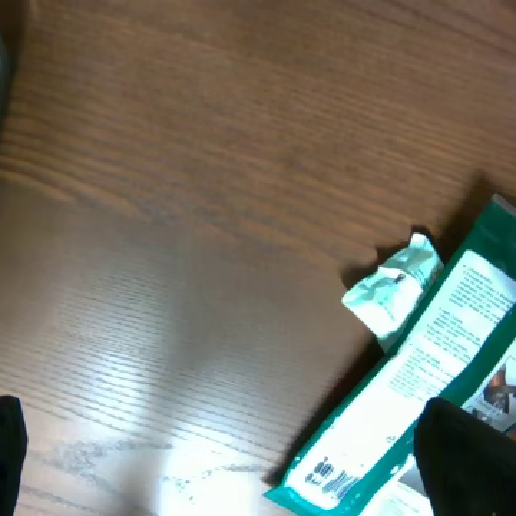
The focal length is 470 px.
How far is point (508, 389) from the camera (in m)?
0.353
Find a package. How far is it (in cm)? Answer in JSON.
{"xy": [380, 300], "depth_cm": 35.6}
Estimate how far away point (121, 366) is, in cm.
38.9
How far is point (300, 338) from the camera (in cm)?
38.6
